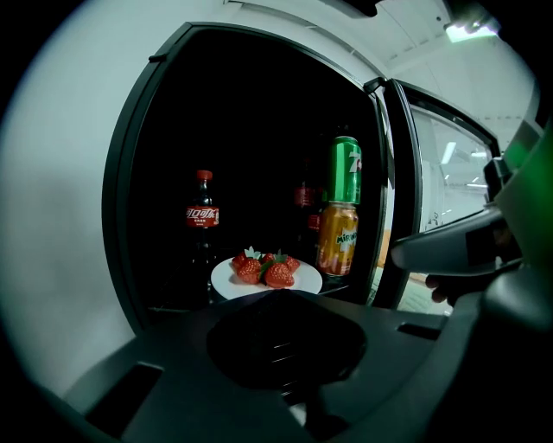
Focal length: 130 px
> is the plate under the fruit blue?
no, it's white
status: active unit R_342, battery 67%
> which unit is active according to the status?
R_342
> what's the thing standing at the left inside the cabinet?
it's a bottle of cola with a red cap and a red label.
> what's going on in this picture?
a gripper is in front of an open, dark fridge-like cabinet holding drinks and a plate of strawberries.
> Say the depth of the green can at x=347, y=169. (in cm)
18.0
